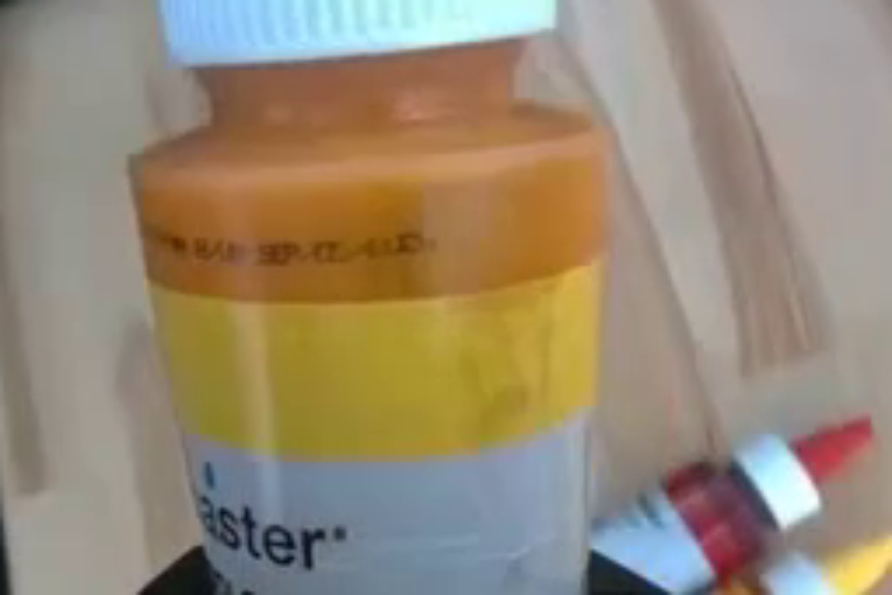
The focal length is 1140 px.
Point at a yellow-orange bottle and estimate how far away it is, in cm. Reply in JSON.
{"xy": [376, 208], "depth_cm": 6.8}
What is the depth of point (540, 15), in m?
0.073
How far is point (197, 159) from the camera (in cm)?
7.4
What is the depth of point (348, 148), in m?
0.069
